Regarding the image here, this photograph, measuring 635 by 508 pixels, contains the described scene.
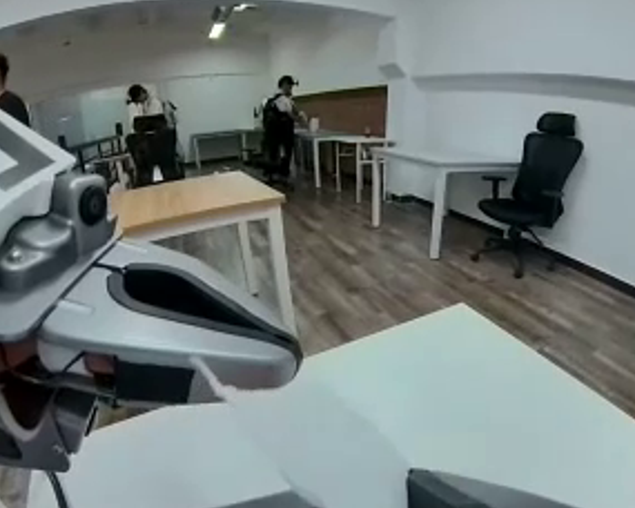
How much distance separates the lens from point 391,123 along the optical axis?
374.3cm

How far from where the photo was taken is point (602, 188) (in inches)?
67.49

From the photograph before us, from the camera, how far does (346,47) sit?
4393 mm

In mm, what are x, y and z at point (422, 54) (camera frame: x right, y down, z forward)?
(933, -2038, 3100)

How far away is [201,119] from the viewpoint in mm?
6179

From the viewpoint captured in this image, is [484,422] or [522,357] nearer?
[484,422]

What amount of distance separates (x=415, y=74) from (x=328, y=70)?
6.943 ft

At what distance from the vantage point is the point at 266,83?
6.230 metres

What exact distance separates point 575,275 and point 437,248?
103.4cm

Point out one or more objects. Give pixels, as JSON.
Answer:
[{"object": "white tissue", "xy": [344, 477]}]

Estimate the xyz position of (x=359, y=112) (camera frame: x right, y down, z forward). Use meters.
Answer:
(0.489, -1.864, 4.353)

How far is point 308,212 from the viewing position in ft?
11.816

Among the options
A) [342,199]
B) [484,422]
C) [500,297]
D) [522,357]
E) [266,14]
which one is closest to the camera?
[484,422]

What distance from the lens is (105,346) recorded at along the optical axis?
116 millimetres

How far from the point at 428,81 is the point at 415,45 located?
0.407m

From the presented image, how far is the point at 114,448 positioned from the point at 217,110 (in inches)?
264.87

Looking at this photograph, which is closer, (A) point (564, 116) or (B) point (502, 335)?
(B) point (502, 335)

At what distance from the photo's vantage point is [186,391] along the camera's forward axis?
129mm
